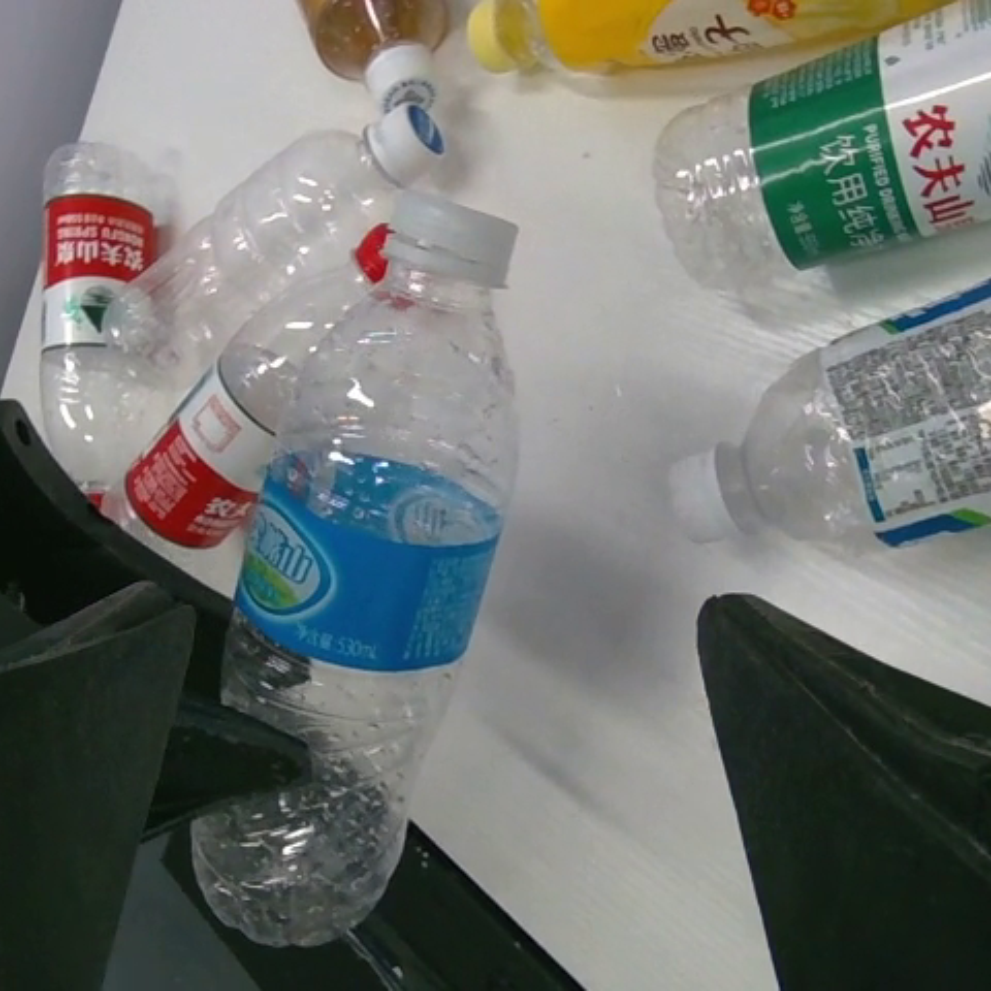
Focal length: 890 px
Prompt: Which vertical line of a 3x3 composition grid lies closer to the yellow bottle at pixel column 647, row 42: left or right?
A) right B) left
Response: A) right

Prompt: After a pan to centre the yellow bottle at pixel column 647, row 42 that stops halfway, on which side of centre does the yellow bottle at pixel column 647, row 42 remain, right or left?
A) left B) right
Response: B) right

